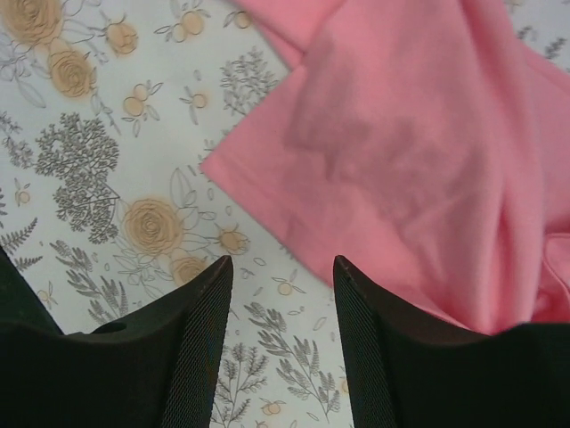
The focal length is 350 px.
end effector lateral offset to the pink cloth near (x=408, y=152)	7.4 cm right
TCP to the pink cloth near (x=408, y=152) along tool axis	8.2 cm
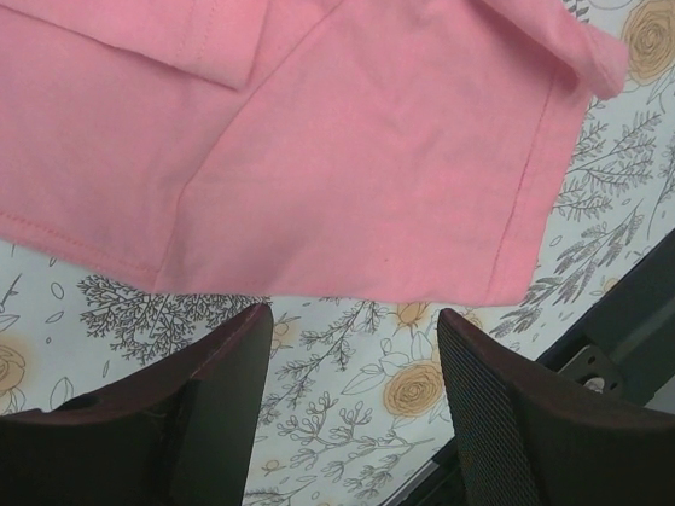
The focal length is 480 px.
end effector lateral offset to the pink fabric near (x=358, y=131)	0.2 cm right
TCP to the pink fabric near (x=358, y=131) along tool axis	8.5 cm
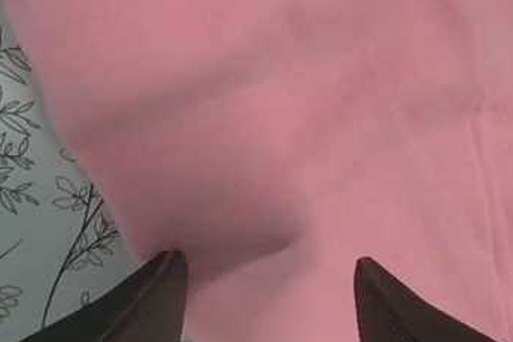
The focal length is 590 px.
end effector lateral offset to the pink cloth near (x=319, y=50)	1.4 cm right
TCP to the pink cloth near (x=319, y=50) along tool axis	4.0 cm
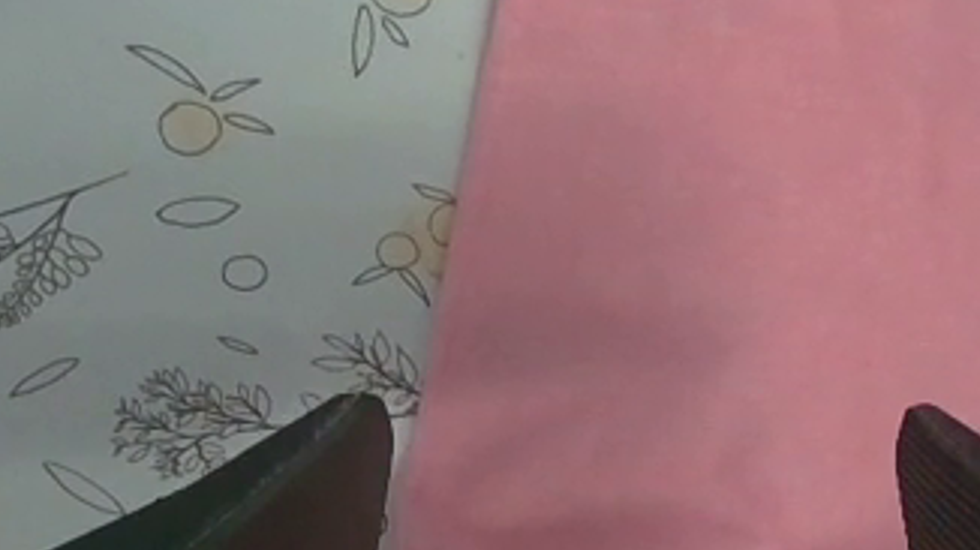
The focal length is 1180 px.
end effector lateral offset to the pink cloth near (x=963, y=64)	5.4 cm right
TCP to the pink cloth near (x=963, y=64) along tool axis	7.0 cm
